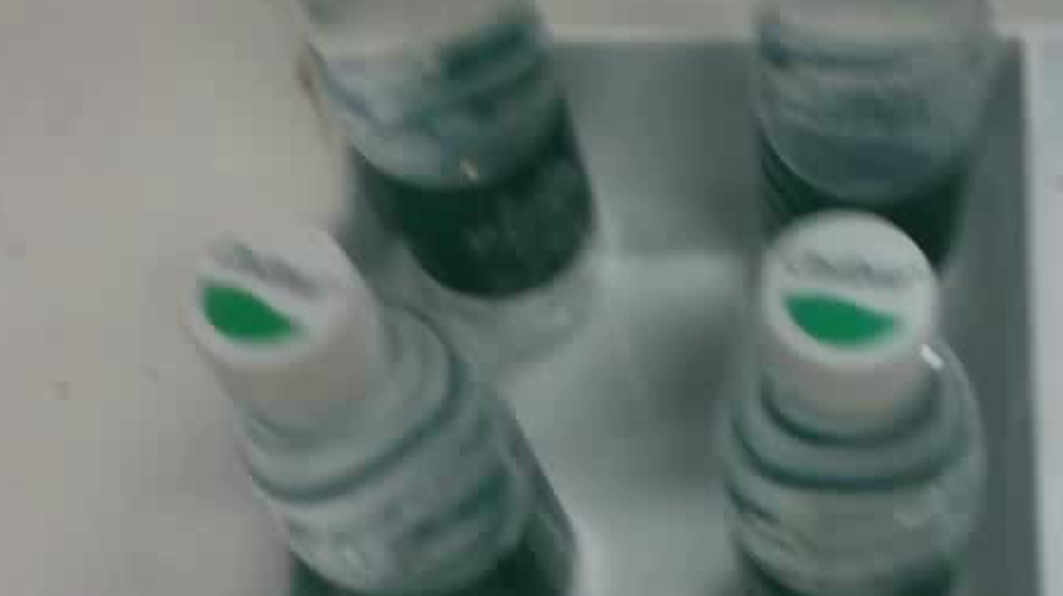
For my lab report, what is the width of the cap at [849, 309]?
[A] 1.2 inches [B] 2.0 inches
[A] 1.2 inches
Tell me how far into the scene the cap at [849, 309] sits, measured from the camera.
[A] 9.8 inches [B] 4.7 inches [C] 20.6 inches
[A] 9.8 inches
